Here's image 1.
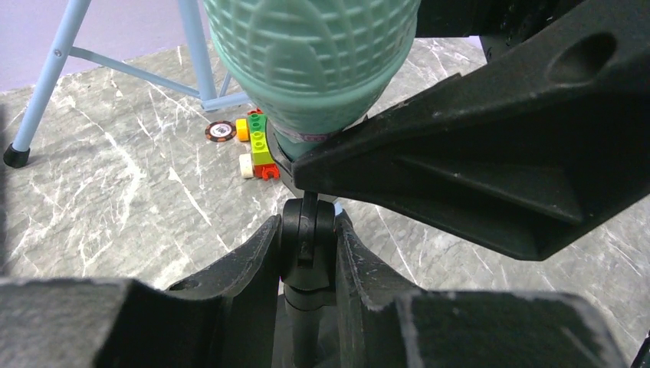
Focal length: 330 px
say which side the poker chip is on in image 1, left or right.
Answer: Left
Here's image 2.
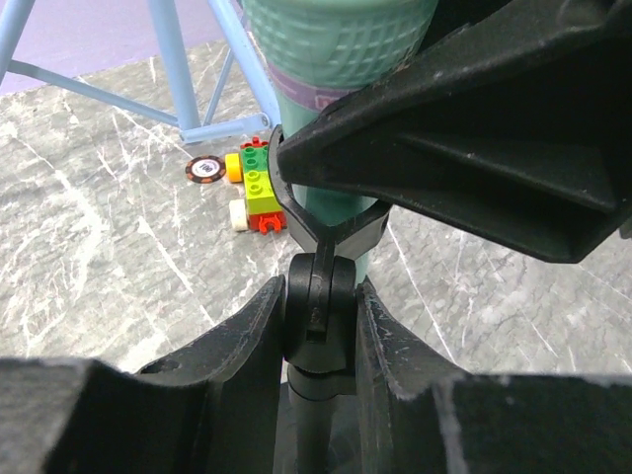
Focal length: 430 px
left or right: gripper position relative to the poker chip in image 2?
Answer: Right
